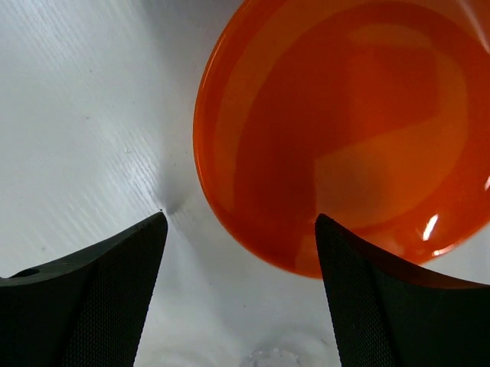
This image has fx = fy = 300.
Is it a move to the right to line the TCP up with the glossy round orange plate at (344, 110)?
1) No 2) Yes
2
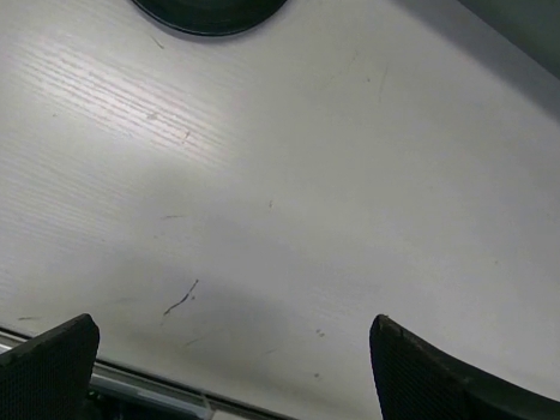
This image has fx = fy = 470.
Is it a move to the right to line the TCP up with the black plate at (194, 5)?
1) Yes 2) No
2
